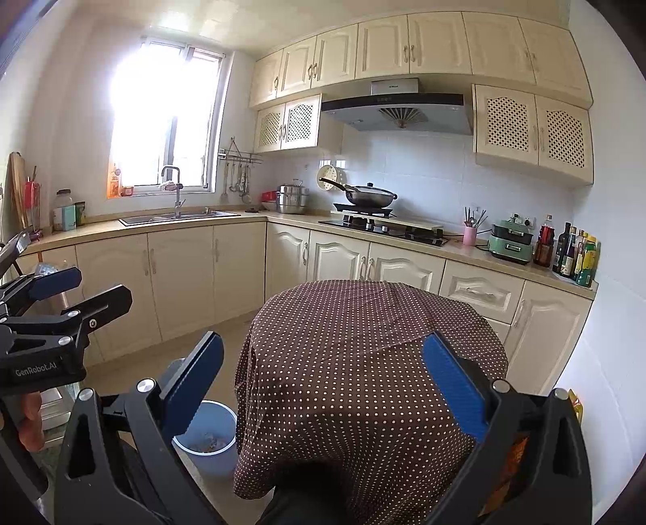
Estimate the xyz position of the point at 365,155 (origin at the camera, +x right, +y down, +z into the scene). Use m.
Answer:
(0.339, -0.842, 1.810)

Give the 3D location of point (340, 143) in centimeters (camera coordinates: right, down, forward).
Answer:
(15.6, -99.4, 190.7)

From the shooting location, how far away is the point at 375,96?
3.866 ft

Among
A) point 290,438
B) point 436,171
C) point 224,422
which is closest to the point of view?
point 290,438

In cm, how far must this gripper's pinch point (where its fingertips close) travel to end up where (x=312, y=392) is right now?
24.2

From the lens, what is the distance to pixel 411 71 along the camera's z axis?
1.061m

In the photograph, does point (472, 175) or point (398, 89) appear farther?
point (472, 175)

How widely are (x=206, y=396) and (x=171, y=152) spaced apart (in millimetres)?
1773

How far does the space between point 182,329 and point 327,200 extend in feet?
4.946

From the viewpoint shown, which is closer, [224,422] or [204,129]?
[224,422]

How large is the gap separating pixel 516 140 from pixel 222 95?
2240 millimetres

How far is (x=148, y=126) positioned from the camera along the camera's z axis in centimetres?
140.2

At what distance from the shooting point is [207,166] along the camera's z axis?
1918 millimetres

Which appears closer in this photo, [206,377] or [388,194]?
[206,377]

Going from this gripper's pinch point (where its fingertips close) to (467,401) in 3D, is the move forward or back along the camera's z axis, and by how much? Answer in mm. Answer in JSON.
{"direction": "back", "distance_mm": 62}

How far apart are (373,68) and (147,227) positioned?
161.6cm

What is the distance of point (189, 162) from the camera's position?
5.902 ft

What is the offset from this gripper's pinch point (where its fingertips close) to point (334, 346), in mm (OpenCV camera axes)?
(21, 115, 312)

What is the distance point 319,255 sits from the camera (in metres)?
1.516

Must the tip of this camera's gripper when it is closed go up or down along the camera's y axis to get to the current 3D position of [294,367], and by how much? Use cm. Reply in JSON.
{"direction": "down", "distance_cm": 12.7}

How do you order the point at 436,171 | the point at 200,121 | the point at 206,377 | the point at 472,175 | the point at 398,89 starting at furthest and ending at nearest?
the point at 200,121
the point at 436,171
the point at 472,175
the point at 398,89
the point at 206,377

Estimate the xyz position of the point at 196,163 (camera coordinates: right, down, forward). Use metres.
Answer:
(-1.093, -0.869, 1.863)

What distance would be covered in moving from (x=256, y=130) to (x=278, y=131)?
0.988ft

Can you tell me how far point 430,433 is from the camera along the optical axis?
0.268 m

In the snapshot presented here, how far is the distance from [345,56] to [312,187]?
118.3 cm

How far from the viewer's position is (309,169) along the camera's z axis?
2157 millimetres

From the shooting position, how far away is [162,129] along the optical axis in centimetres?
150.8
